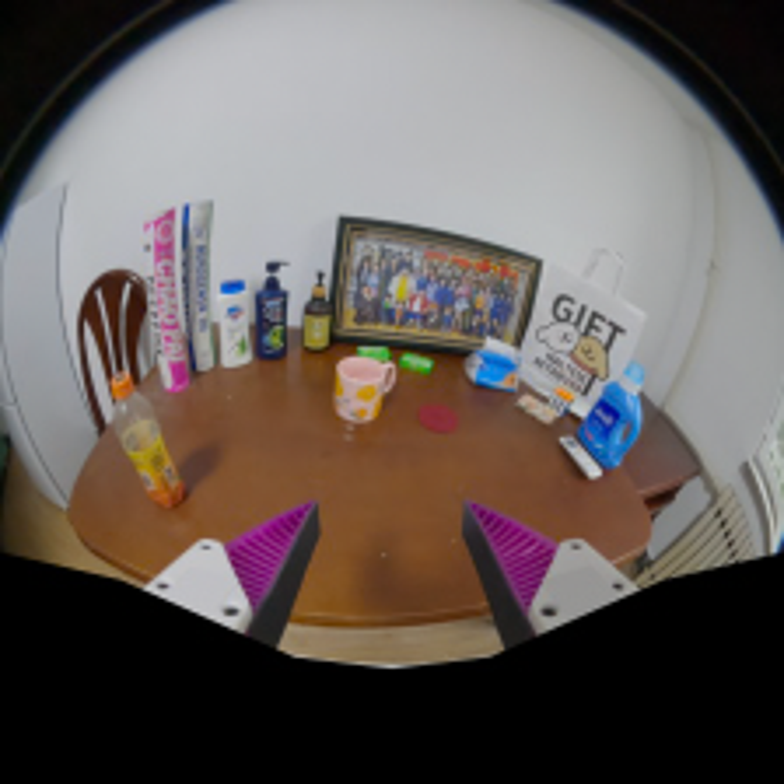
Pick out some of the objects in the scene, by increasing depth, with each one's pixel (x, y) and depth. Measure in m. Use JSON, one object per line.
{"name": "orange soda bottle", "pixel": [134, 421], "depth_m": 0.263}
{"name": "pink mug", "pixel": [362, 383], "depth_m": 0.537}
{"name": "blue detergent bottle", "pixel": [614, 421], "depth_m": 0.562}
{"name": "white bottle", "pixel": [232, 299], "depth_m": 0.577}
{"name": "white remote control", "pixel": [575, 449], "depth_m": 0.600}
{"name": "dark blue pump bottle", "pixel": [271, 302], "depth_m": 0.632}
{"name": "red round coaster", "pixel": [435, 418], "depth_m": 0.646}
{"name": "white gift bag", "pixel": [579, 337], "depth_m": 0.696}
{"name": "blue tissue pack", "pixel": [491, 369], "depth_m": 0.769}
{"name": "green small box", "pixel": [414, 362], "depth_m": 0.786}
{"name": "framed group photo", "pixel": [393, 285], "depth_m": 0.811}

